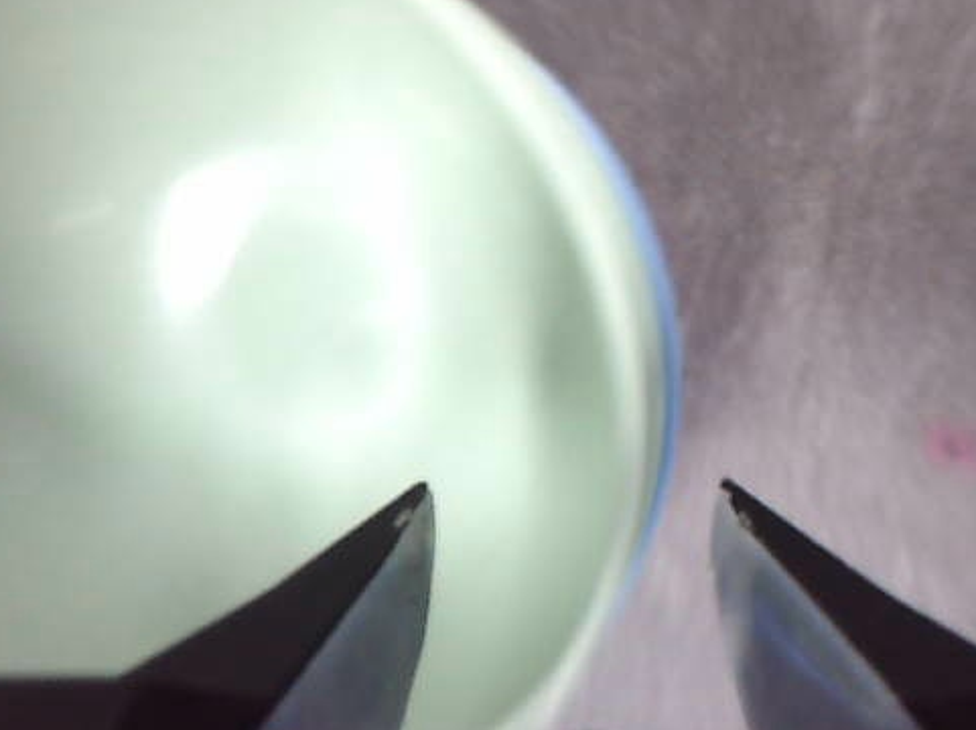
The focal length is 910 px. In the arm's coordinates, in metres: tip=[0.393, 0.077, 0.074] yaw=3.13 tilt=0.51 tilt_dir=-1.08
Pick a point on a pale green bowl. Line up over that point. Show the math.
Pale green bowl: pixel (279, 252)
Where the gripper would land: (613, 489)
Error right in the image ≈ -0.079 m
Error up in the image ≈ 0.046 m
Image right, in the arm's axes = (cos(yaw), sin(yaw)) = (cos(3.13), sin(3.13)) = (-1.000, 0.012)
Image up, in the arm's axes = (-sin(yaw), cos(yaw)) = (-0.012, -1.000)
Move = error right · image right + error up · image up = -0.079 · (-1.000, 0.012) + 0.046 · (-0.012, -1.000) = (0.078, -0.047) m
Goal = tip + move = (0.393, 0.077) + (0.078, -0.047) = (0.471, 0.030) m
Length of the move = √(0.078² + (-0.047)²) = 0.091 m
Lined up before moving (within 0.02 m)? 0.091 ≥ 0.02, so no
